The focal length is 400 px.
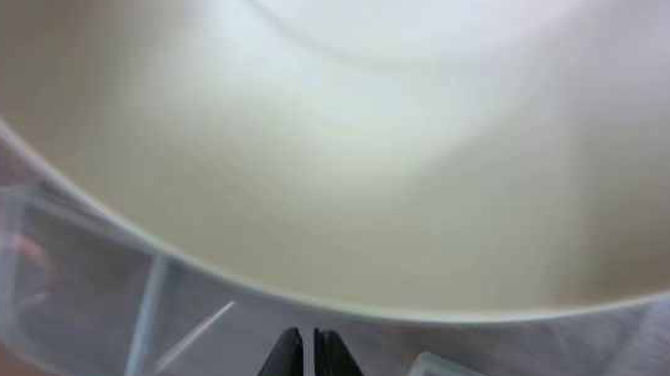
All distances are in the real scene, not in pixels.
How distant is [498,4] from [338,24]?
0.151ft

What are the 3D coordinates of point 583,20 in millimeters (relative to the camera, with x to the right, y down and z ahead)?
(69, -47, 115)

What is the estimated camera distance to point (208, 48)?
11.6 centimetres

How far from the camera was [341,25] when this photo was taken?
12.4 cm

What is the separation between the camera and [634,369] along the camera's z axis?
0.138 metres

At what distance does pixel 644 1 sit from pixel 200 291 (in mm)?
170

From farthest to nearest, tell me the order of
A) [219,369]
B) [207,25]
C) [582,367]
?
[219,369] > [582,367] > [207,25]

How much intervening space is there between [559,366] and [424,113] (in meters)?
0.102

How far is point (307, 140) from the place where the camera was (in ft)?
0.363

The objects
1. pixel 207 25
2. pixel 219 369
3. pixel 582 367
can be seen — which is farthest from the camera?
pixel 219 369

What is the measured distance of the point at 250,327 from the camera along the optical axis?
155 mm

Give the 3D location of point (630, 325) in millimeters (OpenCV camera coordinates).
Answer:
(98, 46, 135)

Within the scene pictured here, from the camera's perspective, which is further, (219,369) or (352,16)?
(219,369)

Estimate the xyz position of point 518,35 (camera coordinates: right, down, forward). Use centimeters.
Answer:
(5.3, -4.4, 11.9)

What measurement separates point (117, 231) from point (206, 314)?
0.159 feet

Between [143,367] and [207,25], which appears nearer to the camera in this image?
[207,25]

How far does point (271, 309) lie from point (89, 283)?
0.259ft

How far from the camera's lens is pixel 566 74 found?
0.371 ft

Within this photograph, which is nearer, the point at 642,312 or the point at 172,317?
the point at 642,312

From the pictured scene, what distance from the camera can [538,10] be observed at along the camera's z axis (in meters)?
0.117

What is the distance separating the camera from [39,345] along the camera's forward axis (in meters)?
0.172

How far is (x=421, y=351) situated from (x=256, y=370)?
0.216ft

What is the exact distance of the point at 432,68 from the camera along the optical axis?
12.4 centimetres
